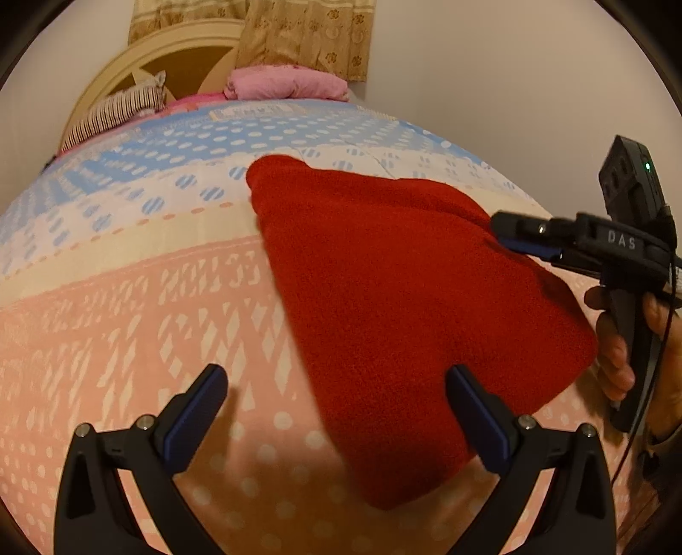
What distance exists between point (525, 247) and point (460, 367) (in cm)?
9.9

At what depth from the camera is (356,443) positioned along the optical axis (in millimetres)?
99

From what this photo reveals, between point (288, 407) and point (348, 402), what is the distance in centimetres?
3.2

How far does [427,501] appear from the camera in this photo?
8.8 centimetres

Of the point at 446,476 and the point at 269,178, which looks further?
the point at 269,178

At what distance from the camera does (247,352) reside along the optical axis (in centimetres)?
13.9

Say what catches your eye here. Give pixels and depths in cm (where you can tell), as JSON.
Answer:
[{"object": "striped pillow", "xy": [114, 113]}, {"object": "rounded headboard", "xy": [170, 47]}, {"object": "red knitted garment", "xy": [405, 307], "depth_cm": 13.6}, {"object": "pink pillow", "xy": [285, 83], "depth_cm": 85.0}, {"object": "bed cover", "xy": [128, 299], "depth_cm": 15.1}]

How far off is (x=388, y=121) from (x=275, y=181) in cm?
70.9

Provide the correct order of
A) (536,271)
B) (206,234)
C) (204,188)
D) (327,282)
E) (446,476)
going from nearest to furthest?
(446,476)
(327,282)
(536,271)
(206,234)
(204,188)

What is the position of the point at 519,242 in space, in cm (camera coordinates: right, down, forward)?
(12.3, -3.1, 13.7)

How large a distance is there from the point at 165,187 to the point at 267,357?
0.896ft

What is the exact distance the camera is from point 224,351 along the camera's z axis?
0.449ft

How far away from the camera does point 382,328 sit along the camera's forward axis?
0.418ft

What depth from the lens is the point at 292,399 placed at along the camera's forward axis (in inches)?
4.84

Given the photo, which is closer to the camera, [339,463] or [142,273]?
[339,463]

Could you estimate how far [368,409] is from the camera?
4.11 inches

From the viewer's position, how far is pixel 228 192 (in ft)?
0.86

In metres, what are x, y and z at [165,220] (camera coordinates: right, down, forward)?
(-0.170, -0.071, 0.218)
